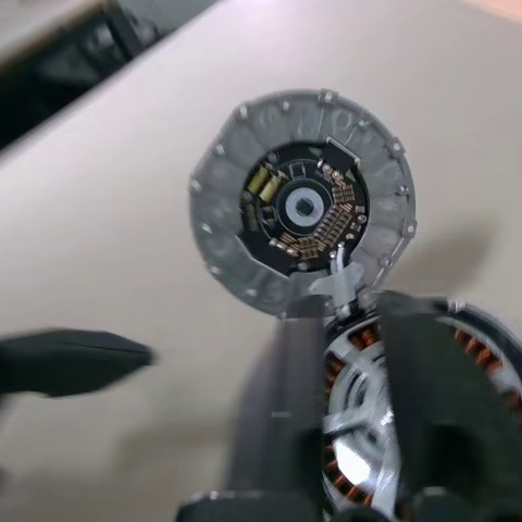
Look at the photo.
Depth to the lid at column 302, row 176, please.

Maybe 14.5 cm.

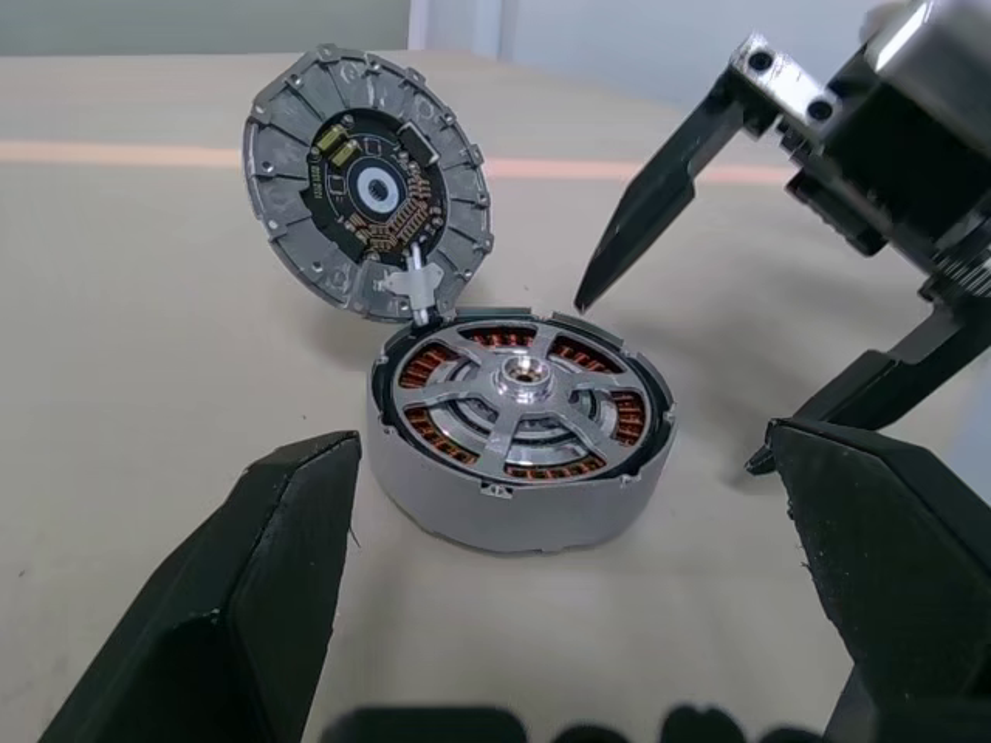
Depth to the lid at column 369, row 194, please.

Maybe 19.7 cm.

